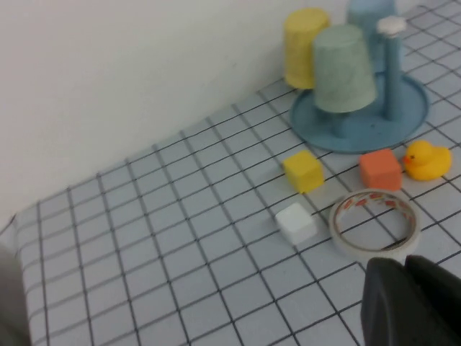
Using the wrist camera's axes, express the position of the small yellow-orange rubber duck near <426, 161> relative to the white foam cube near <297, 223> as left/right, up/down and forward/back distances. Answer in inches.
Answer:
5.7 inches to the right, 2.7 inches up and 0.7 inches forward.
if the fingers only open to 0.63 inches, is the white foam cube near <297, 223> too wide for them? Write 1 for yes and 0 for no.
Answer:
1
